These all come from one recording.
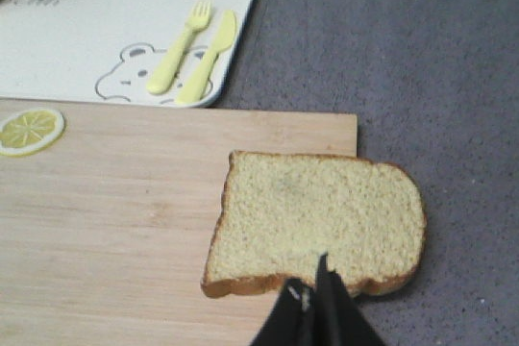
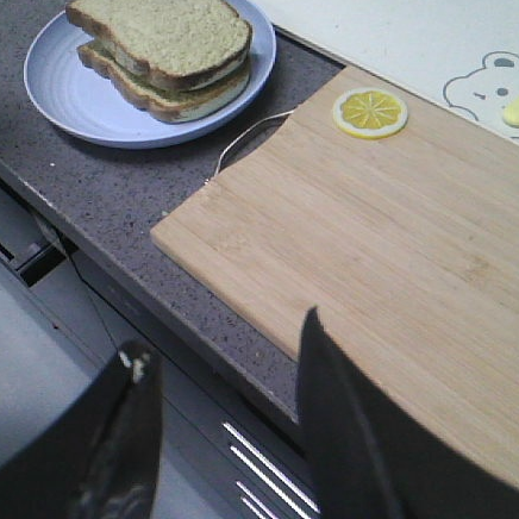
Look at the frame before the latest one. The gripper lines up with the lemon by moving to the left.
